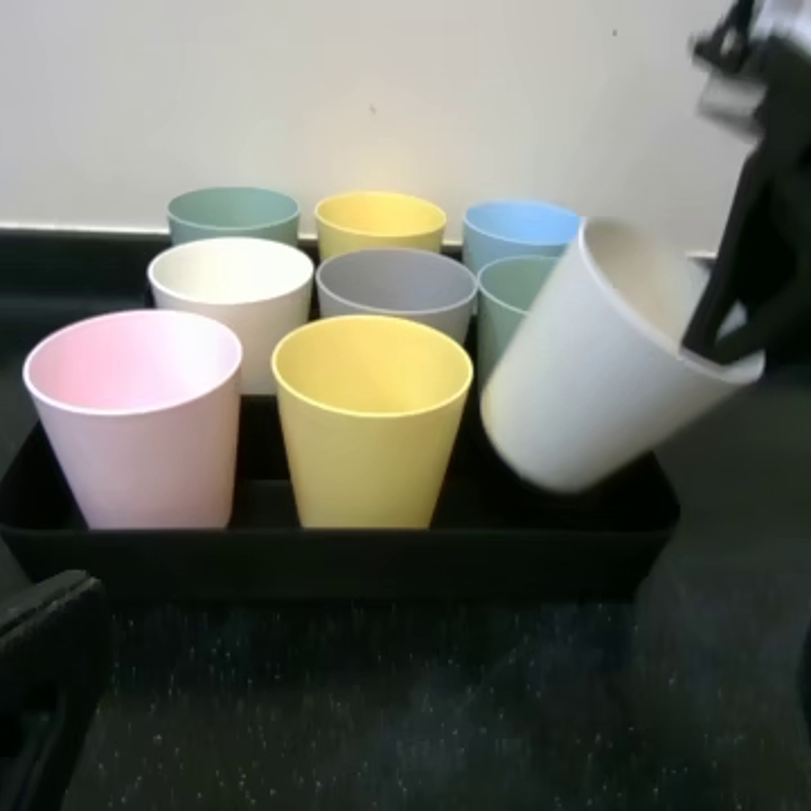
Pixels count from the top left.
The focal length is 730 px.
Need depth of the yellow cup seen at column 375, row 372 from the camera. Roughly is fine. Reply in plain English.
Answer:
Around 12 inches.
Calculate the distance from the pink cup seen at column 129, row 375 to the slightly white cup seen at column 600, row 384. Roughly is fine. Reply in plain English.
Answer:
My estimate is 7 inches.
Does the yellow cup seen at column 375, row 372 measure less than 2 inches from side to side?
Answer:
No
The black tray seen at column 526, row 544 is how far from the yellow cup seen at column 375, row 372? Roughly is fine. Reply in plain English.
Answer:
They're about 4 inches apart.
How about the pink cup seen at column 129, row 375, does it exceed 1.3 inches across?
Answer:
Yes
